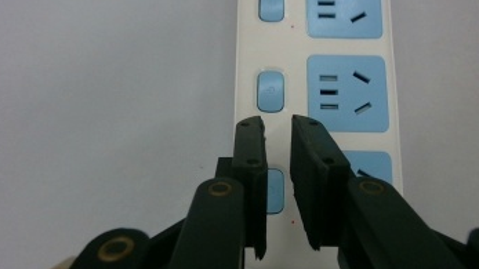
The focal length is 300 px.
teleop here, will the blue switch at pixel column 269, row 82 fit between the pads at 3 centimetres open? yep
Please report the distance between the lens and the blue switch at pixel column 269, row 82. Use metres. 0.134 metres
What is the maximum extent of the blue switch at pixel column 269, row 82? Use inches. 0.7 inches
